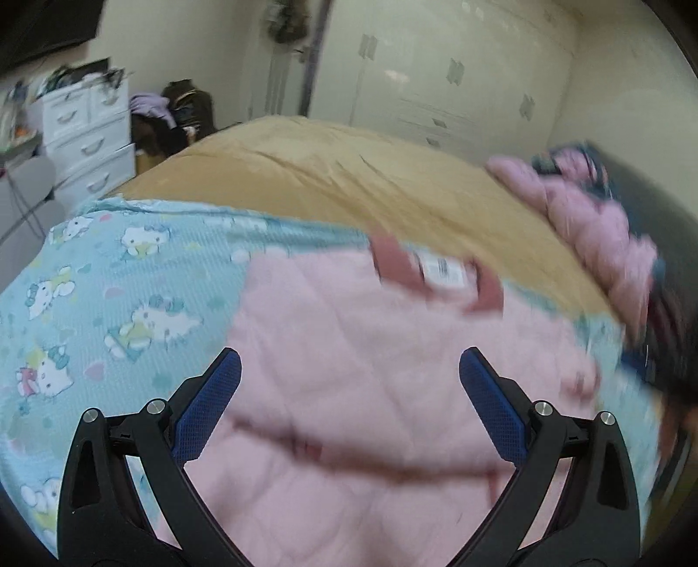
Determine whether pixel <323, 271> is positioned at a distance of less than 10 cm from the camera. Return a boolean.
false
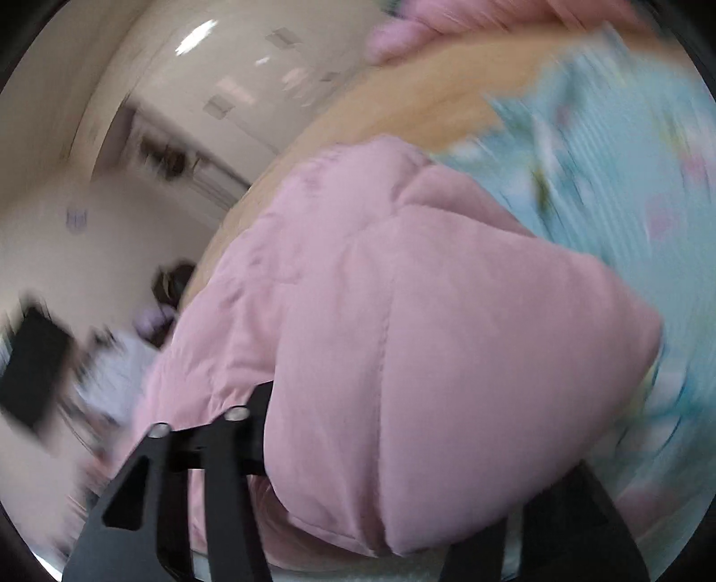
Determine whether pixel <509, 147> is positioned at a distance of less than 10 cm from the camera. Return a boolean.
false
